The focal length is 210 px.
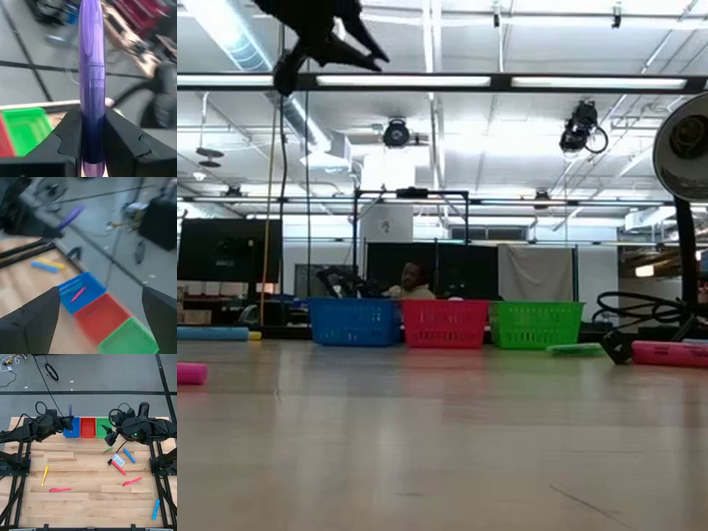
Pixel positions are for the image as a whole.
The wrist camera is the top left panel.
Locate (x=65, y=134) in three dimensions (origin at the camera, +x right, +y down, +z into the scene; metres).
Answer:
(-0.008, 0.016, 0.073)

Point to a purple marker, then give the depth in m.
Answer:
(91, 80), 0.092 m

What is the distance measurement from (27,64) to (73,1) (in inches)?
59.28

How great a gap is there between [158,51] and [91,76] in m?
4.76

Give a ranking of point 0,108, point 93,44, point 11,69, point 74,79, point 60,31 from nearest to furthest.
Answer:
point 93,44 < point 0,108 < point 11,69 < point 74,79 < point 60,31

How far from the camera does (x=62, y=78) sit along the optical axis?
96.10 inches

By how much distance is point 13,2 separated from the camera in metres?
2.85

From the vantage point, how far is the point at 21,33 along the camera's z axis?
8.136 ft

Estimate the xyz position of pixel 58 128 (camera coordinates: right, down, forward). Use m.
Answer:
(-0.011, 0.015, 0.078)

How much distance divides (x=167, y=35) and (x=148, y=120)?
4.45 m

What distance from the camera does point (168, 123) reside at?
0.43 meters

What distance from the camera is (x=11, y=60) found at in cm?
200.8

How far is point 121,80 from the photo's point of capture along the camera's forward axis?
340.3cm

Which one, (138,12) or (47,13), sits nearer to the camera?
(47,13)

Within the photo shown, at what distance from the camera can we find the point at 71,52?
3.06 metres

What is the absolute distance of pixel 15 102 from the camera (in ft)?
5.56

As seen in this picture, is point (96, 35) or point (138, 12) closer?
point (96, 35)
